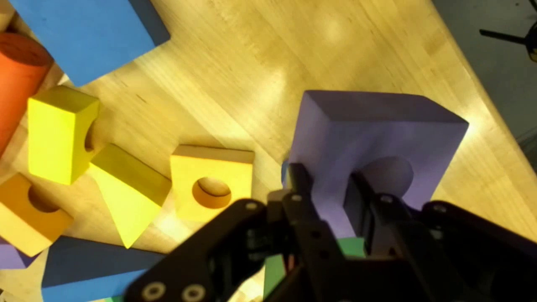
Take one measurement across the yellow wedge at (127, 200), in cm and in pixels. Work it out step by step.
Real size: about 6.4 cm
Opposite edges: (93, 179), (154, 217)
Apparent size = sqrt((154 - 93)^2 + (217 - 179)^2) = 72 px
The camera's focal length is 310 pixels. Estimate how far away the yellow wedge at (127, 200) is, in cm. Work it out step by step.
Distance = focal length * real size / apparent size = 310 * 6.4 / 72 = 27.6 cm
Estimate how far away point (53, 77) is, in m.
0.274
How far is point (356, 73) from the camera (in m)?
0.259
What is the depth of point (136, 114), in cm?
28.7
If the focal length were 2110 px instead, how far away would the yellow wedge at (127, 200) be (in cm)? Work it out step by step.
Distance = focal length * real size / apparent size = 2110 * 6.4 / 72 = 187.6 cm
